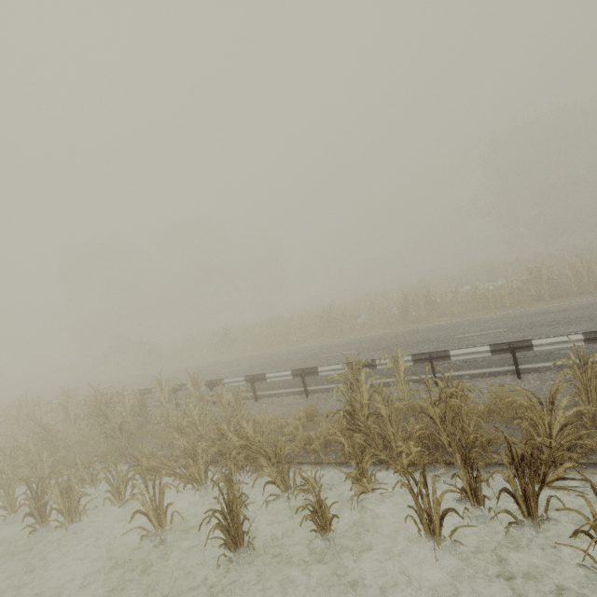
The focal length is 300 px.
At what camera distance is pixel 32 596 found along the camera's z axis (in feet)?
18.4

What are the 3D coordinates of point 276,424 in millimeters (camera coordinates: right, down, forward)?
(-596, 3434, 8109)

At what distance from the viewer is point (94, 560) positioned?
616 centimetres

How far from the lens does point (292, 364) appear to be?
14008 millimetres

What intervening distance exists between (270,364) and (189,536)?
9.05 metres

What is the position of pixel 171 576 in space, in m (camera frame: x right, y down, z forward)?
(-2.28, 4.98, 5.34)

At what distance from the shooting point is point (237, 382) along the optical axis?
452 inches

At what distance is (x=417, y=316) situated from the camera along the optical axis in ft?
58.7

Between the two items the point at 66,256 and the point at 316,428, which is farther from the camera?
the point at 66,256

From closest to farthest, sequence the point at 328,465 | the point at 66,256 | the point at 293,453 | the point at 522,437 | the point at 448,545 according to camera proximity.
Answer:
the point at 448,545 → the point at 522,437 → the point at 328,465 → the point at 293,453 → the point at 66,256

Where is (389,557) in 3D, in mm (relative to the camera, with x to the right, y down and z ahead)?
(1434, 4082, 4707)

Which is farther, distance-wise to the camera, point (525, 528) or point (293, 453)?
point (293, 453)

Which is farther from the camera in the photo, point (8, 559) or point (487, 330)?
point (487, 330)

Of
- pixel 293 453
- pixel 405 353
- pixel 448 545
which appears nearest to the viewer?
pixel 448 545

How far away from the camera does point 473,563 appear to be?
14.1ft

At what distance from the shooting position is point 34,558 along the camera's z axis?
657 centimetres

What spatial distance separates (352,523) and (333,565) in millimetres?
841

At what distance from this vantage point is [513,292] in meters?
16.0

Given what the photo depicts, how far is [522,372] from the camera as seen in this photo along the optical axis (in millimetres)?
7883
